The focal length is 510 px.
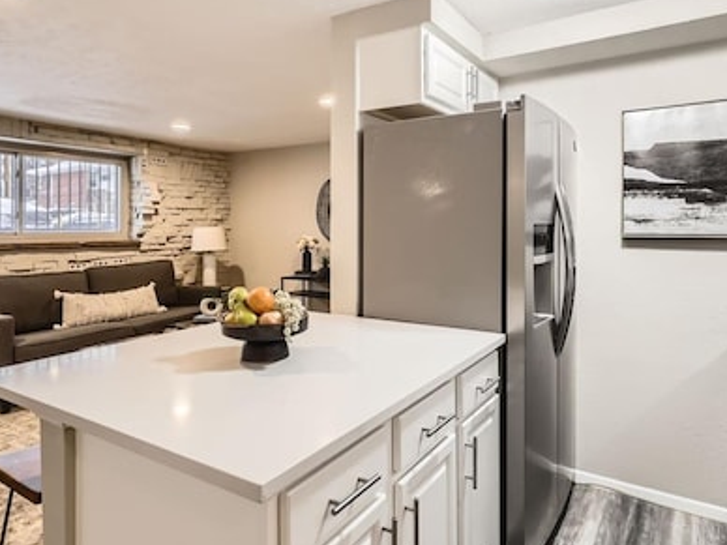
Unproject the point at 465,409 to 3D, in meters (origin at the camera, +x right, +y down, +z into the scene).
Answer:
(0.33, 0.44, 1.68)

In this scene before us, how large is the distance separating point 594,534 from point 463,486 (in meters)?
1.04

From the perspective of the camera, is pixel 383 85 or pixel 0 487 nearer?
pixel 383 85

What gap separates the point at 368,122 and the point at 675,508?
2.30 m

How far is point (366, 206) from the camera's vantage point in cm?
225

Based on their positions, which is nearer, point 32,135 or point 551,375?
point 551,375

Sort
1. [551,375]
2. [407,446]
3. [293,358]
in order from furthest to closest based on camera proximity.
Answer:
[551,375] → [293,358] → [407,446]

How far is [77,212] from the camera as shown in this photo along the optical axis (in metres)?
5.27

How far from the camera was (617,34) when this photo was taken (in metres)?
2.13

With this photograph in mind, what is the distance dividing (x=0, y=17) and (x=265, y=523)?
2570 mm

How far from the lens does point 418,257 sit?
2121 mm

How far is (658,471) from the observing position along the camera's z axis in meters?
2.49

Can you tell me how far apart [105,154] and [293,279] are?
239cm

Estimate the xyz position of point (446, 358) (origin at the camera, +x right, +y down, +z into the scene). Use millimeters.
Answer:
(264, 265, 1616)

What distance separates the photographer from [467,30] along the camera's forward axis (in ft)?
7.59

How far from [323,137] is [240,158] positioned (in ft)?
5.13

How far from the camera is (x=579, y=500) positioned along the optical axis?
2.55 m

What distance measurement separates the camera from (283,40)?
2.58 m

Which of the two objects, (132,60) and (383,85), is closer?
(383,85)

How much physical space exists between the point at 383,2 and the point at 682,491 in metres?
2.62

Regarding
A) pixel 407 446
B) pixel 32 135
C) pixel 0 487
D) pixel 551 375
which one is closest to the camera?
pixel 407 446

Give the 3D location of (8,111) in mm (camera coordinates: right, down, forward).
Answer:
(-2889, -1325, 4142)

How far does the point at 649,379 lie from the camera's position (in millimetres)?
2466
